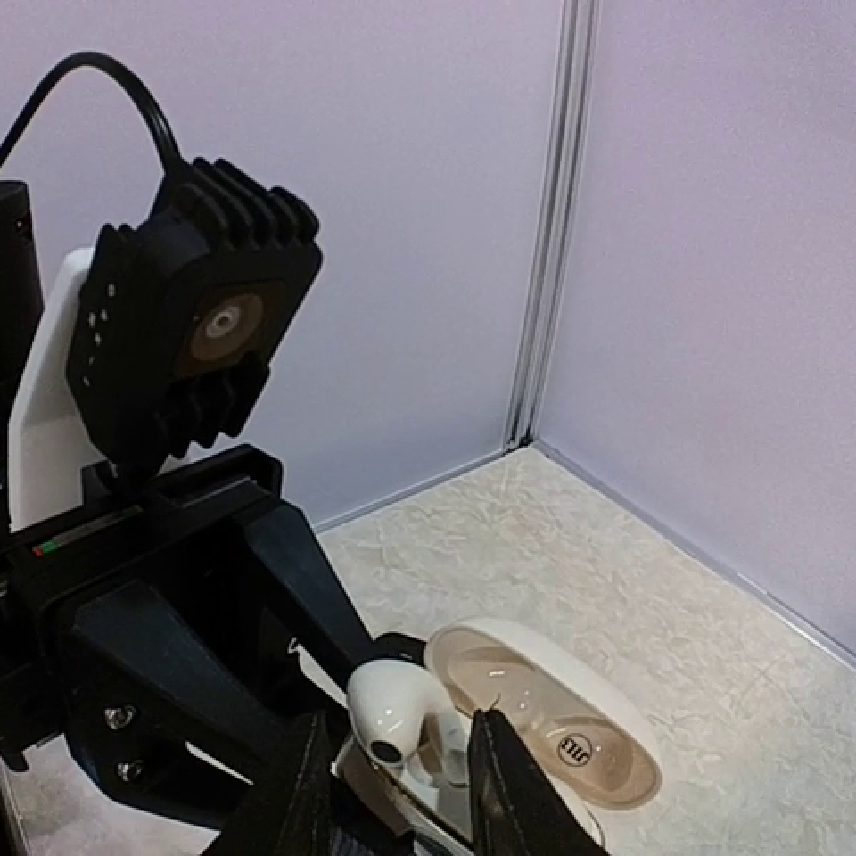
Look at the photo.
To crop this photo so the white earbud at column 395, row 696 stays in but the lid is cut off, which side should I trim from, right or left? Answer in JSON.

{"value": "right"}

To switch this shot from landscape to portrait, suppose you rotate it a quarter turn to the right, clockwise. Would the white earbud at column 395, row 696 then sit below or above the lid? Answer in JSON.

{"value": "above"}

